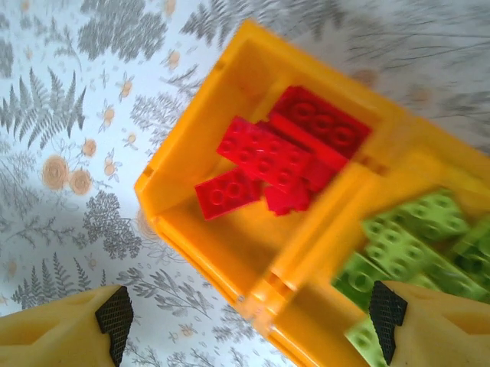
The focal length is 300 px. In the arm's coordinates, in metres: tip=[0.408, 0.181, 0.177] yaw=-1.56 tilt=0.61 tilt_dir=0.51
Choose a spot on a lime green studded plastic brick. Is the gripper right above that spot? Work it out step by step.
Lime green studded plastic brick: at (354, 282)
Where the gripper would land: (295, 256)
Offset right in the image: about 0.033 m
Offset up in the image: about -0.026 m
Image right, in the arm's axes = (cos(yaw), sin(yaw)) = (cos(-1.56), sin(-1.56)) = (0.011, -1.000)
Image up, in the arm's axes = (-sin(yaw), cos(yaw)) = (1.000, 0.011)
Move = offset right * image right + offset up * image up = 0.033 * (0.011, -1.000) + (-0.026) * (1.000, 0.011) = (-0.026, -0.033) m
Goal = tip + move = (0.408, 0.181) + (-0.026, -0.033) = (0.382, 0.148) m
Length of the move = sqrt((-0.026)^2 + (-0.033)^2) = 0.042 m
Lined up (within 0.02 m)? 0.042 >= 0.02, so no
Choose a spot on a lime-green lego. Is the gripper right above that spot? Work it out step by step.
Lime-green lego: at (402, 255)
Where the gripper would land: (295, 256)
Offset right in the image: about 0.064 m
Offset up in the image: about -0.006 m
Image right, in the arm's axes = (cos(yaw), sin(yaw)) = (cos(-1.56), sin(-1.56)) = (0.011, -1.000)
Image up, in the arm's axes = (-sin(yaw), cos(yaw)) = (1.000, 0.011)
Move = offset right * image right + offset up * image up = 0.064 * (0.011, -1.000) + (-0.006) * (1.000, 0.011) = (-0.005, -0.064) m
Goal = tip + move = (0.408, 0.181) + (-0.005, -0.064) = (0.403, 0.117) m
Length of the move = sqrt((-0.005)^2 + (-0.064)^2) = 0.064 m
Lined up (within 0.02 m)? 0.064 >= 0.02, so no
